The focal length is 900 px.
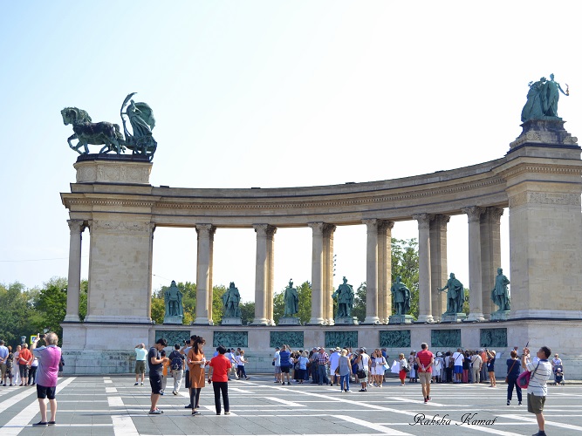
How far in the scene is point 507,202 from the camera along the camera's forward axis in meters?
55.7

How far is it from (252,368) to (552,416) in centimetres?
3779

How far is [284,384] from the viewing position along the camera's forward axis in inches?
1932

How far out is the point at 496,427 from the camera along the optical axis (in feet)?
79.9

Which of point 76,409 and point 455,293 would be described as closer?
point 76,409

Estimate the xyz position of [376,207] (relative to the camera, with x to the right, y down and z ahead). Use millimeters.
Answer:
(6046, -771, 63491)

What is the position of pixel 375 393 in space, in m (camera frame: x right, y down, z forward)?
(3.78, 7.86, 40.12)

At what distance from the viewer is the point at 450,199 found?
195 ft

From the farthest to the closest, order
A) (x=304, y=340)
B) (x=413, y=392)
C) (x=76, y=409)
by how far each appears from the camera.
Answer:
(x=304, y=340), (x=413, y=392), (x=76, y=409)

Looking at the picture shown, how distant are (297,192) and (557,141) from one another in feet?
66.3

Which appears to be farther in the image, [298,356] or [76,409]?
[298,356]

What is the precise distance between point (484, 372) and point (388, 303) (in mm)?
14461

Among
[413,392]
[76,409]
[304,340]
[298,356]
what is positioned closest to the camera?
[76,409]

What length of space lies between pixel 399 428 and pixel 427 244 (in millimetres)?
37356

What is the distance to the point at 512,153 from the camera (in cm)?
5339

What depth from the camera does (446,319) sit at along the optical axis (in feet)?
191

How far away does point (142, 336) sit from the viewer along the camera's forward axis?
63.1 m

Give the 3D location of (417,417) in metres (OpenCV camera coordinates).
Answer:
(3.81, 6.01, 27.06)

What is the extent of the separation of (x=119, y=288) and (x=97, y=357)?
17.2 feet

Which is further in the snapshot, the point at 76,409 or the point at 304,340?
the point at 304,340

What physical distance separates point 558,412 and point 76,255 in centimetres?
4243

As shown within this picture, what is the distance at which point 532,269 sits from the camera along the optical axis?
170 feet

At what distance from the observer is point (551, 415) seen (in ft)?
92.6
